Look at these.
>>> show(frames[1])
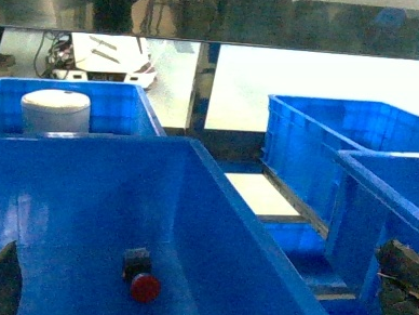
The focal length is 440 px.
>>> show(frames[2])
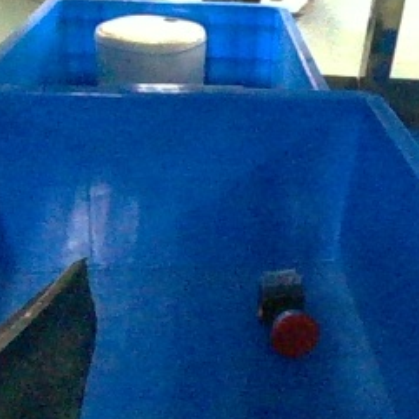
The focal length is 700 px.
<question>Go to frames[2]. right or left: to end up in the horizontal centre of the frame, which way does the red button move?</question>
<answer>left</answer>
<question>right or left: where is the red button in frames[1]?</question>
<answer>left</answer>
